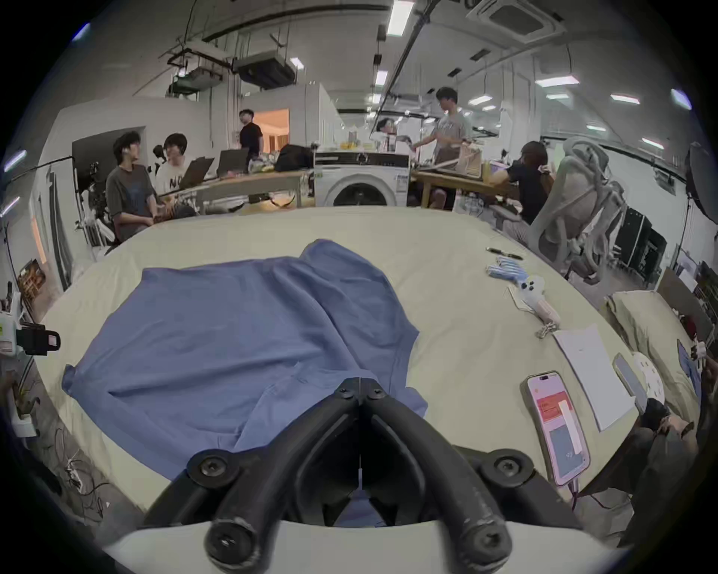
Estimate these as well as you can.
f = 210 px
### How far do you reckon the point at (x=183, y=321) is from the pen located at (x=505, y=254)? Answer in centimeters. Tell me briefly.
I'd say 82.8 cm.

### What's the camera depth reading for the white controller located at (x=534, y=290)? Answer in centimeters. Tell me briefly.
34.6 cm or so.

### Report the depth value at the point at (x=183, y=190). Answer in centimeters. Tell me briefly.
Roughly 91.5 cm.

